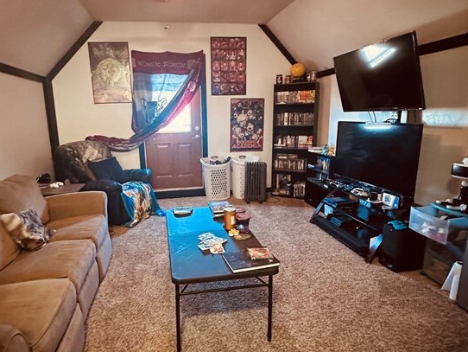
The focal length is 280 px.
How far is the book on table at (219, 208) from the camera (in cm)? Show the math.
Edges: (209, 209), (234, 207)
True span ~ 22.8 cm
Span in pixels = sqrt((234 - 209)**2 + (209 - 207)**2) = 25 px
Depth = focal length * true span / span in pixels = 280 * 22.8 / 25 = 255.4 cm
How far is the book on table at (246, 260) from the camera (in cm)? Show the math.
Edges: (226, 264), (275, 257)
True span ~ 31.2 cm
Span in pixels = sqrt((275 - 226)**2 + (264 - 257)**2) = 49 px
Depth = focal length * true span / span in pixels = 280 * 31.2 / 49 = 178.3 cm
